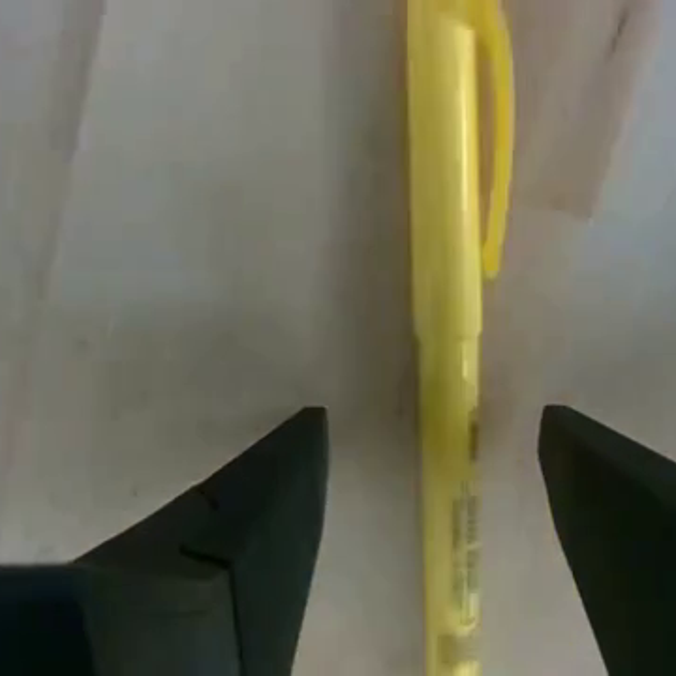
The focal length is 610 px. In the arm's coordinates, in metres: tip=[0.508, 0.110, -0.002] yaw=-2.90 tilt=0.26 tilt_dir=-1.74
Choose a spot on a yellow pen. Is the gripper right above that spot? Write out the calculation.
Yellow pen: at (445, 376)
Spot straight below the gripper: (451, 443)
Gap right in the picture ≈ -0.002 m
Gap up in the picture ≈ 0.013 m
Picture right, in the arm's axes = (cos(yaw), sin(yaw)) = (cos(-2.90), sin(-2.90)) = (-0.971, -0.239)
Picture up, in the arm's axes = (-sin(yaw), cos(yaw)) = (0.239, -0.971)
Move = gap right * picture right + gap up * picture up = -0.002 * (-0.971, -0.239) + 0.013 * (0.239, -0.971) = (0.005, -0.012) m
Goal = tip + move = (0.508, 0.110) + (0.005, -0.012) = (0.513, 0.098) m
Distance to move = sqrt(0.005^2 + (-0.012)^2) = 0.013 m
Lined up (within 0.02 m)? 0.013 < 0.02, so yes
